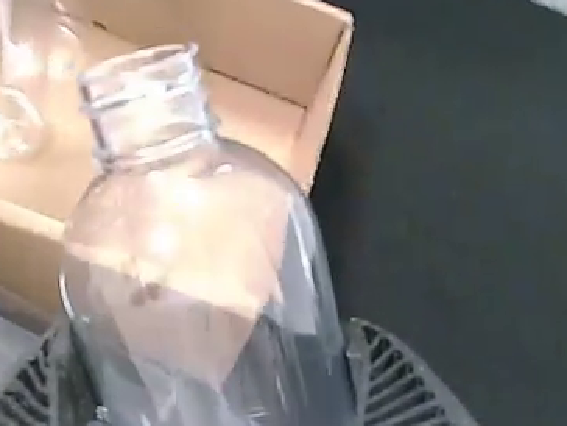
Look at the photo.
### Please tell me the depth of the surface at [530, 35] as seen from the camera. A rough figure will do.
About 383mm.

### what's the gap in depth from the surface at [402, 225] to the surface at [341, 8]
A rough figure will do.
About 70mm.

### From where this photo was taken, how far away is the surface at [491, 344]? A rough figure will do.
About 266mm.

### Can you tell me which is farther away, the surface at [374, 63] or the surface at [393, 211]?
The surface at [374, 63].

